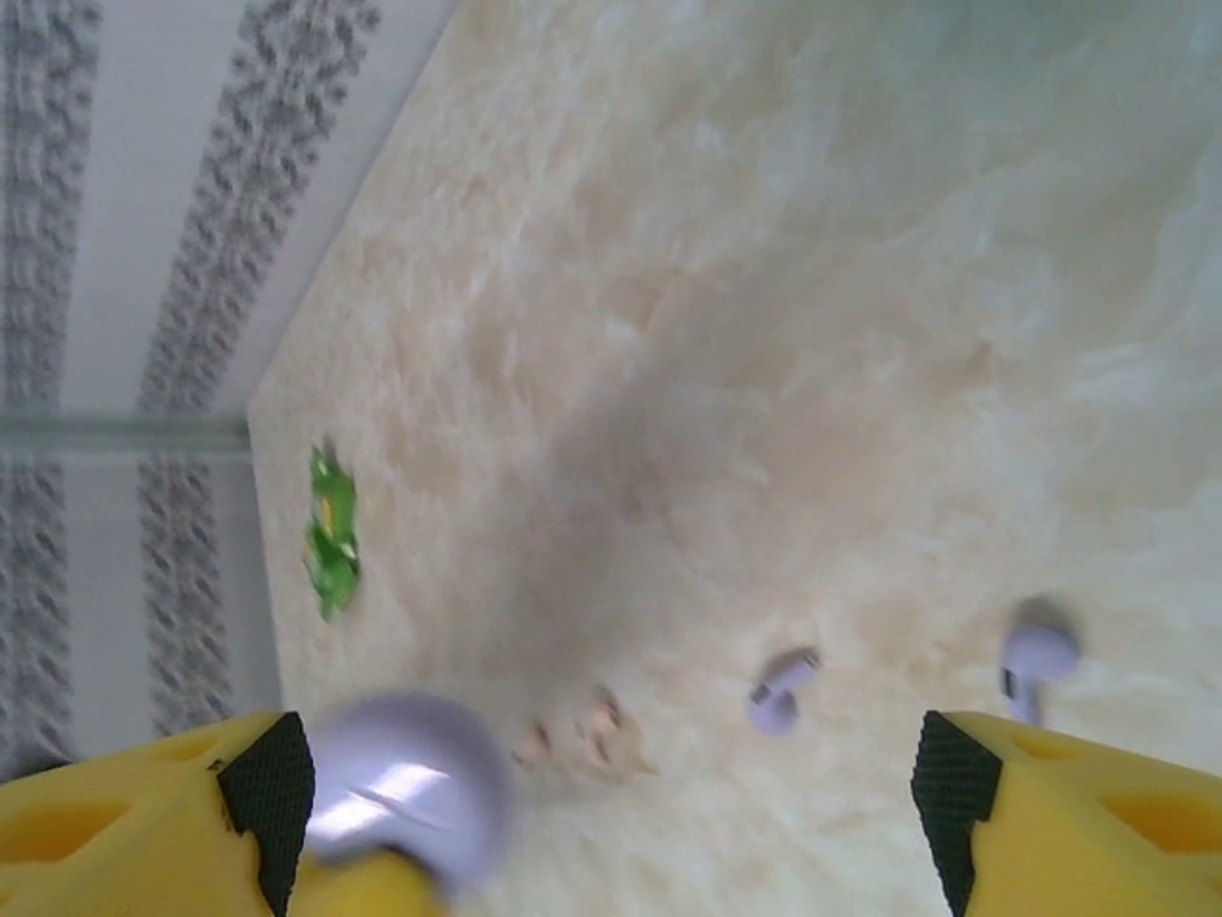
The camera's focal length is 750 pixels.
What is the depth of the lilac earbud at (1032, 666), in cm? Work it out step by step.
Real span ≈ 2.2 cm
Edge pixels: (1010, 703), (1055, 629)
Span in pixels = √((1055 − 1010)² + (703 − 629)²) = 87 px
Distance from the camera = focal length × real span ÷ span in pixels = 750 × 2.2 ÷ 87 = 19.0 cm
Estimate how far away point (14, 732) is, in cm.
64.9
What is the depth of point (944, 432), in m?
0.217
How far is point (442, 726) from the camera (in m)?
0.161
